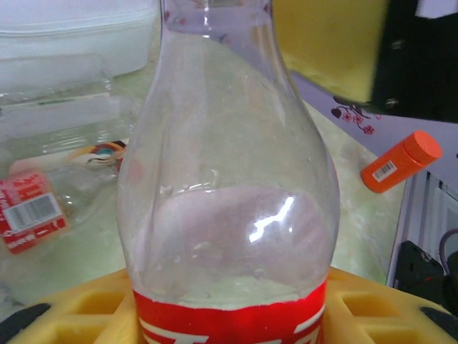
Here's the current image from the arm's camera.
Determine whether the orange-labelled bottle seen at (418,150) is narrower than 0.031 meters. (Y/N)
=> N
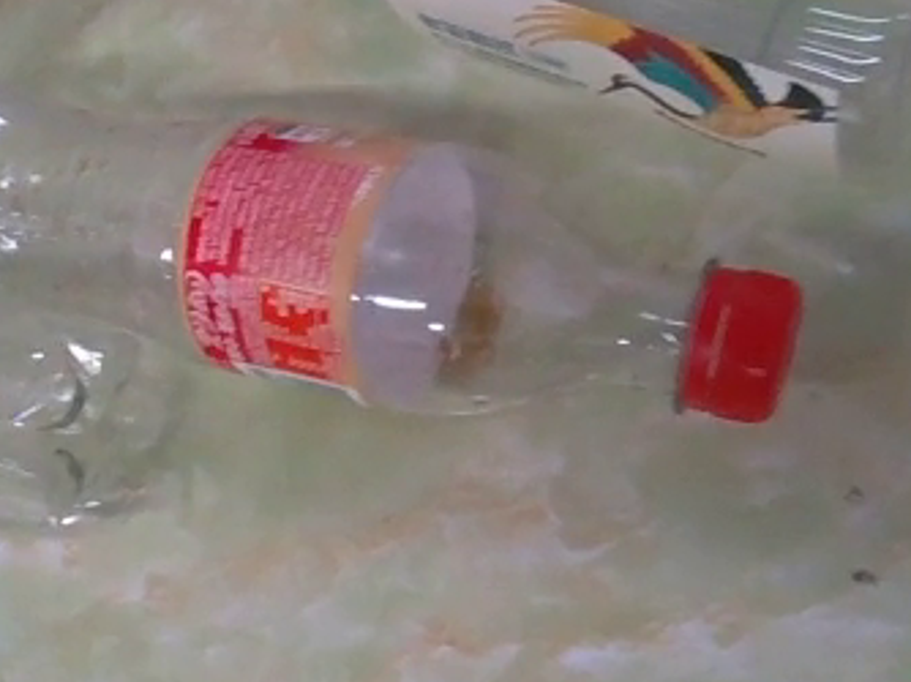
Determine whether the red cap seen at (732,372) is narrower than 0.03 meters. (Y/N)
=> Y
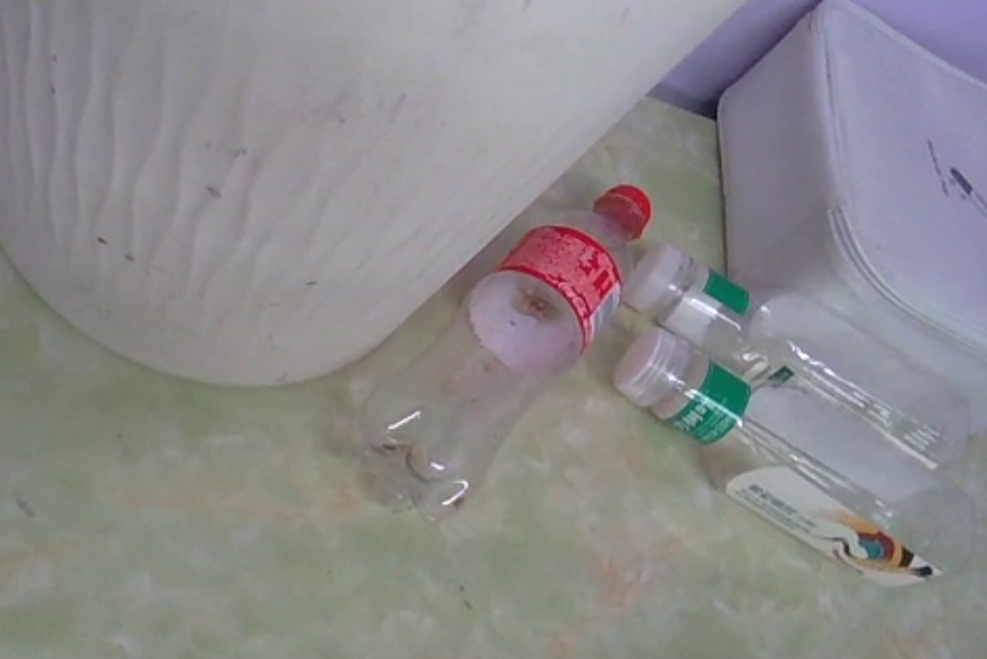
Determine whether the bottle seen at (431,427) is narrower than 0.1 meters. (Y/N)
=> Y
